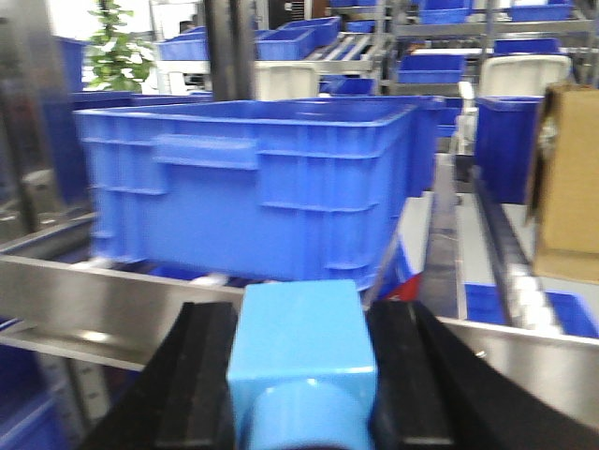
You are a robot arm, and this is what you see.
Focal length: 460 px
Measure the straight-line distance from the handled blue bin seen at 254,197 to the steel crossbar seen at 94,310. Best guess: 0.223 m.
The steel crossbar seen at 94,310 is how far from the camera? 0.505 m, roughly.
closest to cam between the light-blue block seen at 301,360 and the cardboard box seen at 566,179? Pretty sure it's the light-blue block.
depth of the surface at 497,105 It's 0.905 m away.
